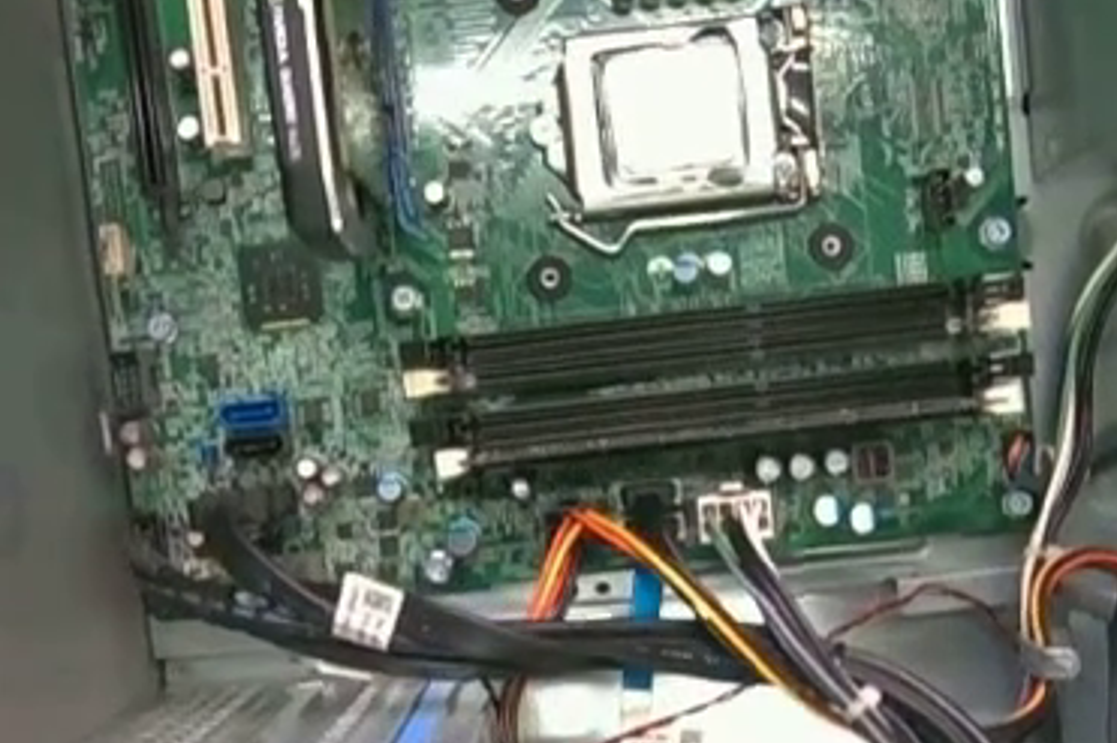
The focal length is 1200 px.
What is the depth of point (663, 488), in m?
0.314
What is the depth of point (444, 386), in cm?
30.6
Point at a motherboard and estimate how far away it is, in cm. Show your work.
Position in the image: (546, 139)
Endpoints: (94, 206), (1006, 125)
Size in pixels = √((1006 - 94)² + (206 - 125)²) = 916 px
Actual size ≈ 24.3 cm
Distance = focal length · actual size / size in pixels = 1200 · 24.3 / 916 = 31.8 cm
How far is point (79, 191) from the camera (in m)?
0.317
